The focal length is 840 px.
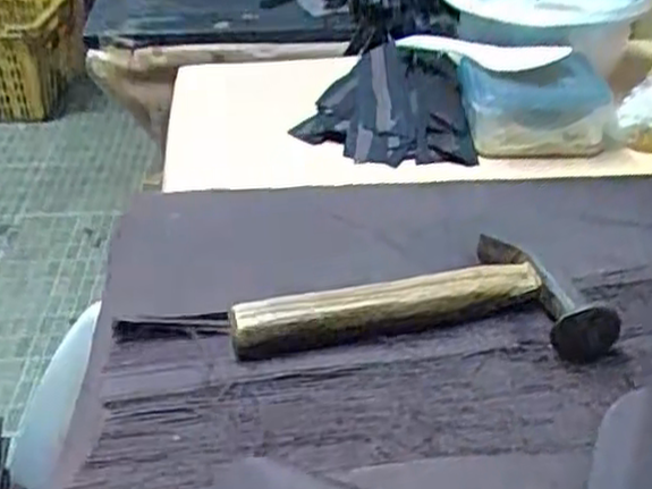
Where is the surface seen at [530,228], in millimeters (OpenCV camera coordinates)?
(139, -11, 563)

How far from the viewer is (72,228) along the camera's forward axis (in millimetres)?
2324

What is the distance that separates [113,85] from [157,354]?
2.837ft

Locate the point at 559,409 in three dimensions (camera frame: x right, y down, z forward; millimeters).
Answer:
(124, 87, 437)

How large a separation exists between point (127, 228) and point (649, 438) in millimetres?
373

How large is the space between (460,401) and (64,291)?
1.912 metres

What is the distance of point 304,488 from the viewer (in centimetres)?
30.1

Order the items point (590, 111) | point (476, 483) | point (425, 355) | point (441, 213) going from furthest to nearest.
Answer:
point (590, 111)
point (441, 213)
point (425, 355)
point (476, 483)

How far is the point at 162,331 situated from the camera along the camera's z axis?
0.481m

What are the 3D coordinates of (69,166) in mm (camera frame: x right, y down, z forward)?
(-804, -247, 2765)

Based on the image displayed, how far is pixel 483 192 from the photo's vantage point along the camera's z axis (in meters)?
0.606

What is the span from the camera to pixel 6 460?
30.72 inches

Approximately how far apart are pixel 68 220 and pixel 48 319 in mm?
549

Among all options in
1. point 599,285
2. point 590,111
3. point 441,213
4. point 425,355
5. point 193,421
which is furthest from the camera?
point 590,111

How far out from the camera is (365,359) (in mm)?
465

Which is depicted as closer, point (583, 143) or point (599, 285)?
point (599, 285)

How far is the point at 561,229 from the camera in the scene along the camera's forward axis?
560 mm

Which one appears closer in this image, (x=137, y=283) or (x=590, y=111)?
(x=137, y=283)

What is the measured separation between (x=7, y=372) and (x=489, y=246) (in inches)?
60.18

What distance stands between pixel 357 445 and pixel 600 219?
0.257 metres

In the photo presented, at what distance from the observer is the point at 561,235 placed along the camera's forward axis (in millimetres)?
556

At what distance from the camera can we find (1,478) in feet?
2.550
